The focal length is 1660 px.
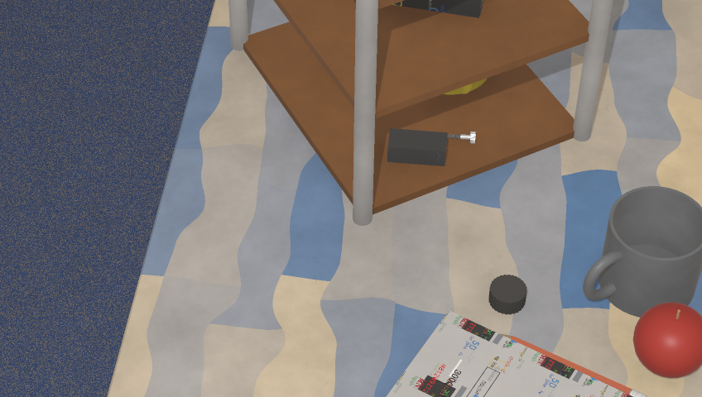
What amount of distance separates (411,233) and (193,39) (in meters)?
1.309

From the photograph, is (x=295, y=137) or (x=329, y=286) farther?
(x=295, y=137)

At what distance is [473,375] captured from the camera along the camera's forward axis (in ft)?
4.720

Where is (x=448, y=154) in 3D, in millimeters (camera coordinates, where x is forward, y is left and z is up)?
(1653, -97, 44)

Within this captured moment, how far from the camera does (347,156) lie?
1.650 meters

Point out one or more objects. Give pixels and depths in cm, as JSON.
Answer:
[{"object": "cap", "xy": [507, 294], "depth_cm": 152.1}]

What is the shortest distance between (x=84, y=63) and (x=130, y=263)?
1.495 feet

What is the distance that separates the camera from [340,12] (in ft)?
5.244

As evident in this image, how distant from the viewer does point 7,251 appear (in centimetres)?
249.7

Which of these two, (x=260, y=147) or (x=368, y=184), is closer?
(x=368, y=184)

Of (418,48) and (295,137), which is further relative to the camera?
(295,137)

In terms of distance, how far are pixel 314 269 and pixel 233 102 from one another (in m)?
0.241

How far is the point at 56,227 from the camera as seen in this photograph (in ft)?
8.303

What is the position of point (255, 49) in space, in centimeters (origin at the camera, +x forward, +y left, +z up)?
(175.6, 10.1, 15.8)

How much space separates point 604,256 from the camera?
4.857 feet

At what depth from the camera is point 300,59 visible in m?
1.746

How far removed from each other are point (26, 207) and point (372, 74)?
1.225 metres

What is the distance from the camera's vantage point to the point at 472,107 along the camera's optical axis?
1.700m
